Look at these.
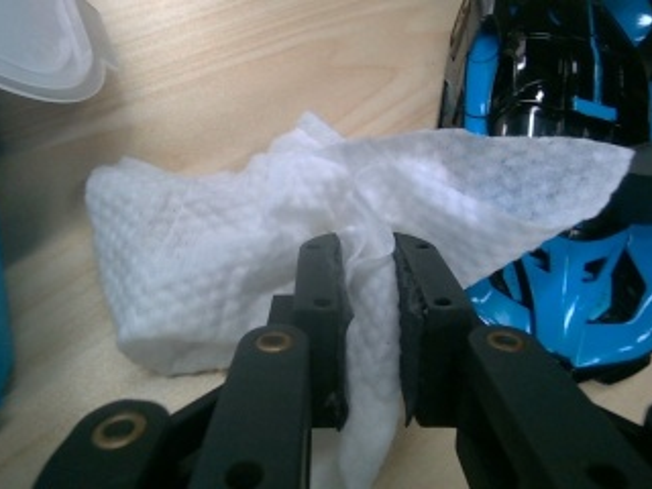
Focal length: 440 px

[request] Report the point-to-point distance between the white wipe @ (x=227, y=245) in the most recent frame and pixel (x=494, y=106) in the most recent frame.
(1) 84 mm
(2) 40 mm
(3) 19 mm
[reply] 1
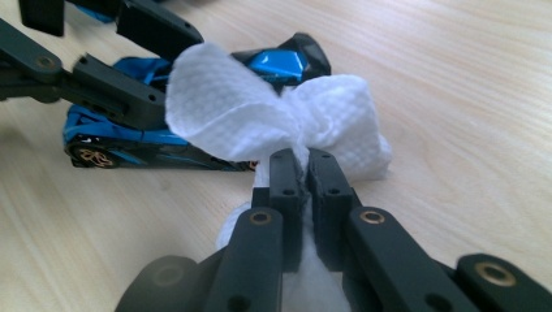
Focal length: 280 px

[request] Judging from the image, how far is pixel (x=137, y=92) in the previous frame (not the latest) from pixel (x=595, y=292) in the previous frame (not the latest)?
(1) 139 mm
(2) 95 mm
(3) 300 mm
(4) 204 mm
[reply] 1
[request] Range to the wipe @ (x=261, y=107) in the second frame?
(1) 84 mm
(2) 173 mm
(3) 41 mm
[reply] 1
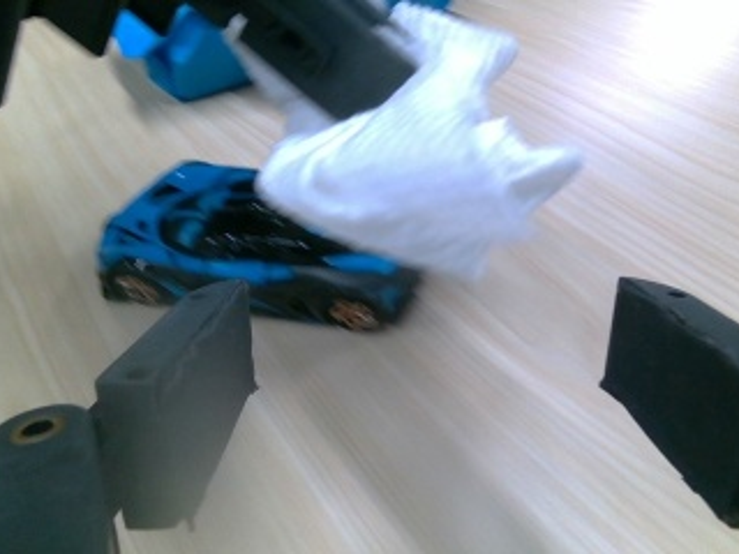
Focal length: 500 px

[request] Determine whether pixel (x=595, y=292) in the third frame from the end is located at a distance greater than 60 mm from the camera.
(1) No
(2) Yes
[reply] 2
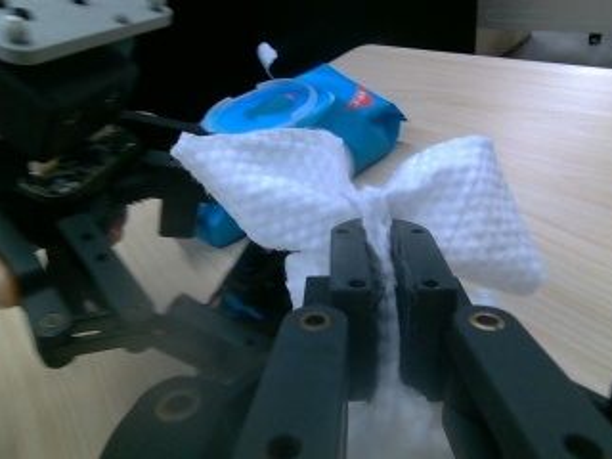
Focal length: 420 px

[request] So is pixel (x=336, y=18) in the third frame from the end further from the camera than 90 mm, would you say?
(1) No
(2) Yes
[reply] 2
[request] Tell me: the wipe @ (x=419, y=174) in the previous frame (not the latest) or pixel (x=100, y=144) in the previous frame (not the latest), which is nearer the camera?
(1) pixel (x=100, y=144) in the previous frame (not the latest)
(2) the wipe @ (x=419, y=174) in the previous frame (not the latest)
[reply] 2
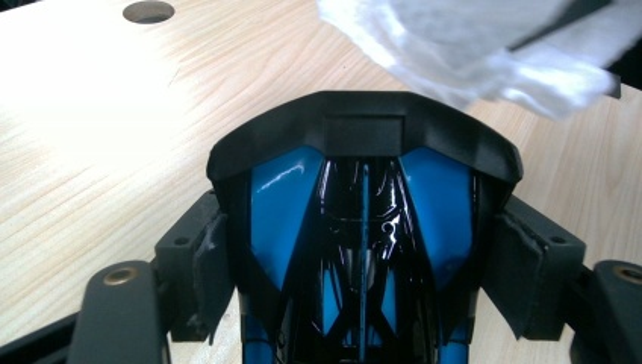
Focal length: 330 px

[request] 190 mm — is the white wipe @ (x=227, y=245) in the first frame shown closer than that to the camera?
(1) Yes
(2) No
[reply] 1
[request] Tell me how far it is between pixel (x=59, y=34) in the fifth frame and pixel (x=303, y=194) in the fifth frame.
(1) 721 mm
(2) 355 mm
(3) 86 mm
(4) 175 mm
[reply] 2
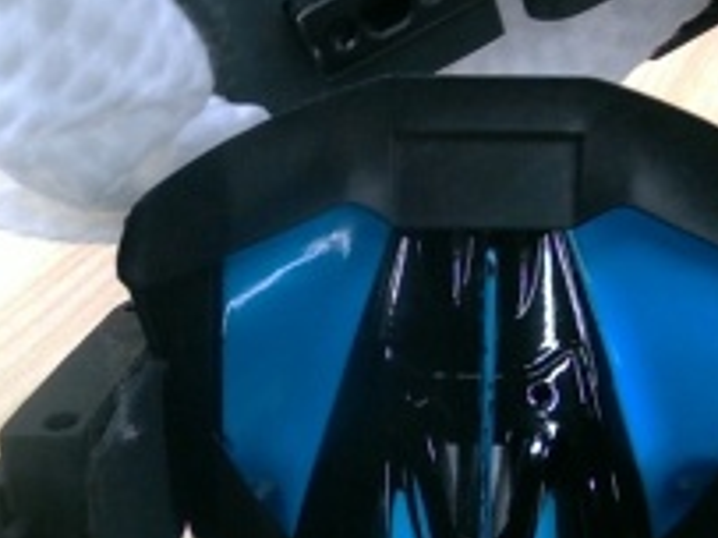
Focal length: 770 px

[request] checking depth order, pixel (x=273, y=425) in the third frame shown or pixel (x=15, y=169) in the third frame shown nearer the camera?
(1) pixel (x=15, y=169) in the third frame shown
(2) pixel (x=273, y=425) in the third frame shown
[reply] 2
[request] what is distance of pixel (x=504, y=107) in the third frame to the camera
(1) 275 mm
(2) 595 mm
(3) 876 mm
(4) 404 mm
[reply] 1
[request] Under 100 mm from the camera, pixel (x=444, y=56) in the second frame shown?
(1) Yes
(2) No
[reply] 2
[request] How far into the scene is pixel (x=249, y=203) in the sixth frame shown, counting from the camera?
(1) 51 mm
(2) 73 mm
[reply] 2
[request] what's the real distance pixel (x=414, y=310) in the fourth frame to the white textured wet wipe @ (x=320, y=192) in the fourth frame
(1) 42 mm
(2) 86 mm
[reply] 1
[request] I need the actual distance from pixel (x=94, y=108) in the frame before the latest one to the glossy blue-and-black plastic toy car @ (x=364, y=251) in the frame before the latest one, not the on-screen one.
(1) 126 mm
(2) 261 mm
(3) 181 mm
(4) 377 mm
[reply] 2
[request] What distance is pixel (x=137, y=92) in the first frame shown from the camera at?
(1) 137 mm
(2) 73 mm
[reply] 1
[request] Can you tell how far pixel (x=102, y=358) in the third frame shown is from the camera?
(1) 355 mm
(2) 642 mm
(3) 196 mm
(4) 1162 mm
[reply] 3
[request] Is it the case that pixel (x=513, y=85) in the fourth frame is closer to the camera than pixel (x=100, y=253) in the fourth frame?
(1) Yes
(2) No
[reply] 2
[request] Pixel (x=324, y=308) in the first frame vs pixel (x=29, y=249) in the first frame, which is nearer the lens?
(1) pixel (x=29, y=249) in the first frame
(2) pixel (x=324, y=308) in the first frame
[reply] 2
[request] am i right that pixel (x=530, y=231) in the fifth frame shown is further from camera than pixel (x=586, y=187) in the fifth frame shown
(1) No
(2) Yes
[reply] 1
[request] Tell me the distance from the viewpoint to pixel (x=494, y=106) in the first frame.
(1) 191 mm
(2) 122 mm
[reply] 2
